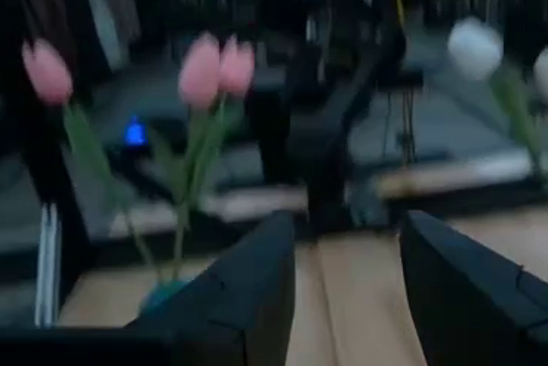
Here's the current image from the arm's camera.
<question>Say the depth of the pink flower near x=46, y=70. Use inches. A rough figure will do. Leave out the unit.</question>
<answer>17</answer>
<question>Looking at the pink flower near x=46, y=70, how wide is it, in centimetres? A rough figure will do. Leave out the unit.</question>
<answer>3</answer>
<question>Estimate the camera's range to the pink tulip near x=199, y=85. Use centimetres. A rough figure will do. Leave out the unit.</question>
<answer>37</answer>
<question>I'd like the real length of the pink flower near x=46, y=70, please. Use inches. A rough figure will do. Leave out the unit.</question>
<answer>2</answer>
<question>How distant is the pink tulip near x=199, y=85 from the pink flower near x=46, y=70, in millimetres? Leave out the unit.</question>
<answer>161</answer>
